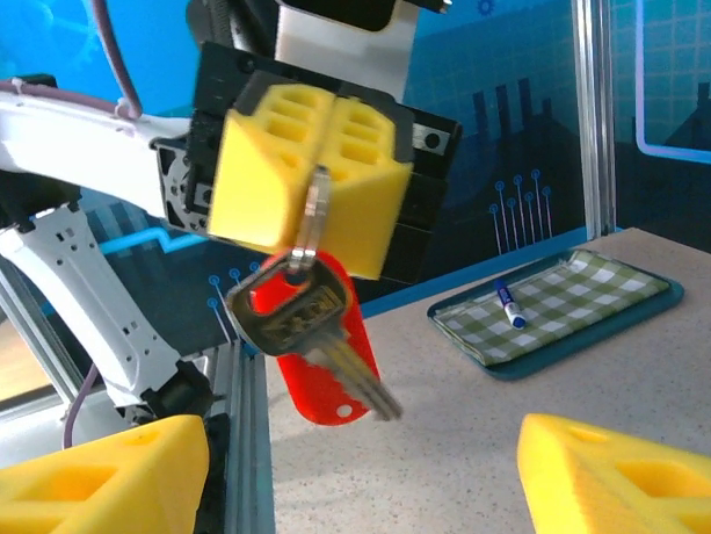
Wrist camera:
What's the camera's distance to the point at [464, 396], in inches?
The camera is 21.6 inches from the point at [464, 396].
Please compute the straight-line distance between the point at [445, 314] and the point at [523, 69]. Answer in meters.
Around 0.440 meters, point to point.
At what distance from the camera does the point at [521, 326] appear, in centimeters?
About 62.9 centimeters.
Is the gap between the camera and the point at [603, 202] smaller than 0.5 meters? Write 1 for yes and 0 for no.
0
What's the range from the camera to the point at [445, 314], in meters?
I'd say 0.709 meters.
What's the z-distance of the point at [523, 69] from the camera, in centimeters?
77.1 centimeters, roughly.
